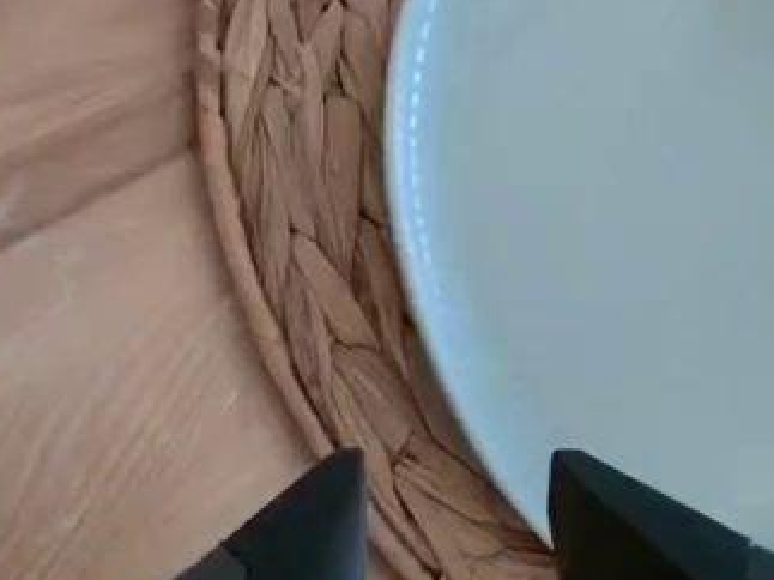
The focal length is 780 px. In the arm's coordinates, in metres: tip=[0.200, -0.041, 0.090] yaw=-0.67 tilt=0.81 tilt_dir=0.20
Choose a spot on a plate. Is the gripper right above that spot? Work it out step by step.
Plate: at (657, 228)
Where the gripper would land: (222, 513)
Gap right in the image ≈ 0.142 m
Gap up in the image ≈ 0.097 m
Image right, in the arm's axes = (cos(yaw), sin(yaw)) = (cos(-0.67), sin(-0.67)) = (0.784, -0.621)
Image up, in the arm's axes = (-sin(yaw), cos(yaw)) = (0.621, 0.784)
Move = gap right × image right + gap up × image up = 0.142 × (0.784, -0.621) + 0.097 × (0.621, 0.784) = (0.172, -0.012) m
Target = tip + move = (0.200, -0.041) + (0.172, -0.012) = (0.372, -0.053) m
Length of the move = √(0.172² + (-0.012)²) = 0.172 m
Lined up (within 0.02 m)? 0.172 ≥ 0.02, so no
